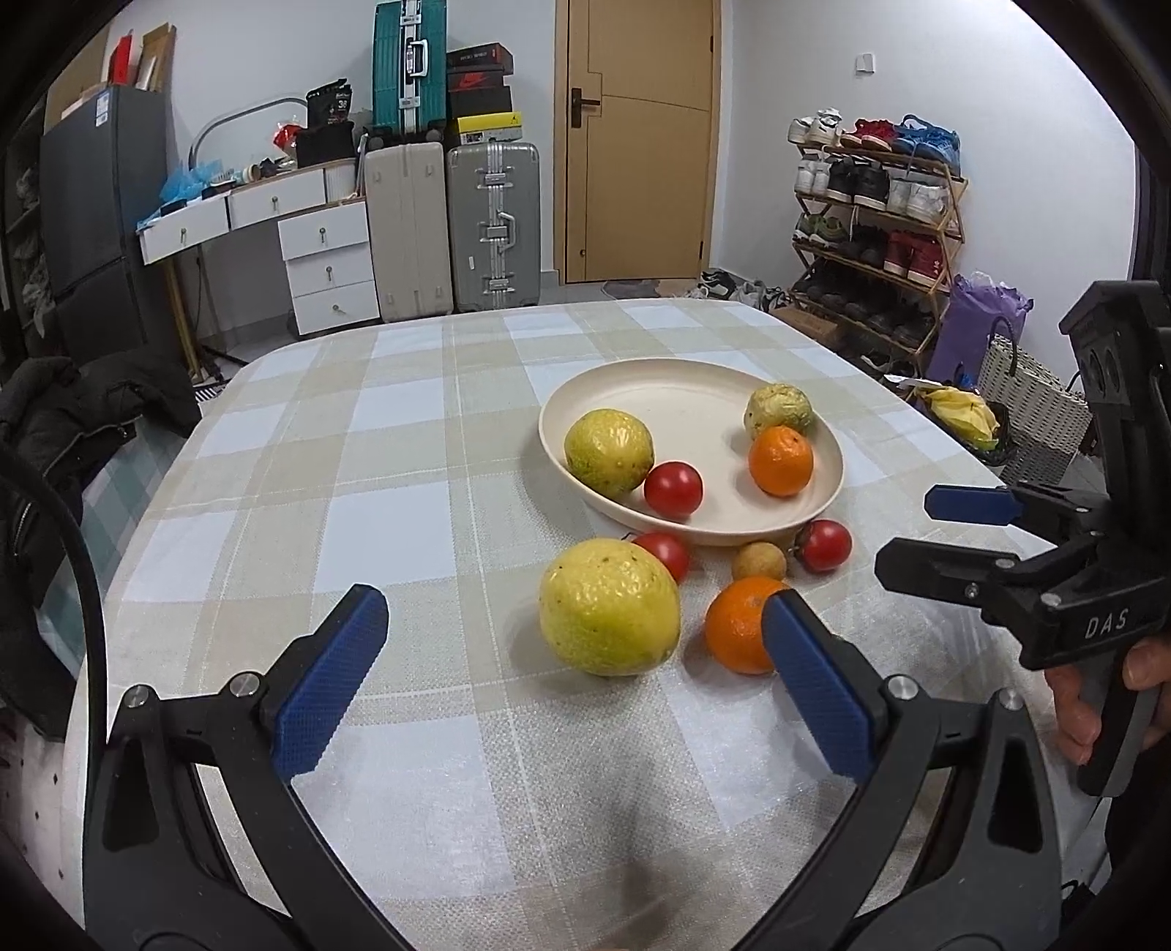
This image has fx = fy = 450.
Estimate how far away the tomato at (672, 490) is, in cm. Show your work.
Actual size ≈ 3.1 cm
Edges: (643, 490), (702, 490)
Apparent size = 702 - 643 = 59 px
Distance from the camera = focal length × actual size / apparent size = 450 × 3.1 / 59 = 23.6 cm
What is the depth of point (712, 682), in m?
0.164
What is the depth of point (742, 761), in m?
0.133
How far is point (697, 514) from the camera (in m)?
0.242
